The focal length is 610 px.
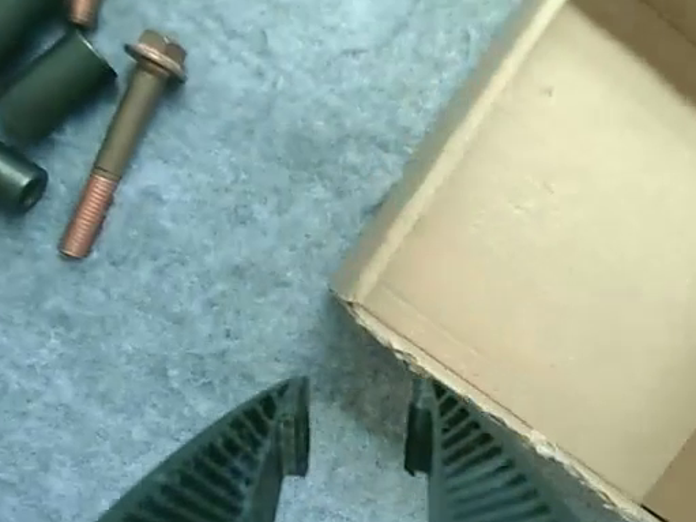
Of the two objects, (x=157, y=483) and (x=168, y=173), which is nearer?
(x=157, y=483)

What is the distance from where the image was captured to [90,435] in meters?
0.204

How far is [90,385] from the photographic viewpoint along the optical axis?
20.4 cm

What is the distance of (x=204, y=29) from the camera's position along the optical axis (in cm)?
20.6

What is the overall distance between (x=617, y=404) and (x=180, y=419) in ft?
0.524

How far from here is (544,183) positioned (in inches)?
8.77

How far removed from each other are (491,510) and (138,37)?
0.595 feet

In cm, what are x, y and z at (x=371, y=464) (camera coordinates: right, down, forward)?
(0.8, 7.3, 21.8)

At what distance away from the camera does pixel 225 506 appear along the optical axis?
0.296 ft

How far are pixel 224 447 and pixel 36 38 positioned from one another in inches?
6.24

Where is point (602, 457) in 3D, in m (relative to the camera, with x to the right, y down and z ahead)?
(0.096, 0.074, 0.229)

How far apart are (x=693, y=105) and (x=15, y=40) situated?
232 millimetres

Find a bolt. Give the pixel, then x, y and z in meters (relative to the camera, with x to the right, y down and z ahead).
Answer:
[120, 138], at (-0.071, -0.038, 0.195)

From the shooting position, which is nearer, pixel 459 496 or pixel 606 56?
pixel 459 496

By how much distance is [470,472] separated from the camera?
96 millimetres

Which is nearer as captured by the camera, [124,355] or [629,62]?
[124,355]

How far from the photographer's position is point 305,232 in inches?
8.36

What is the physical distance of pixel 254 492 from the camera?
9.4cm
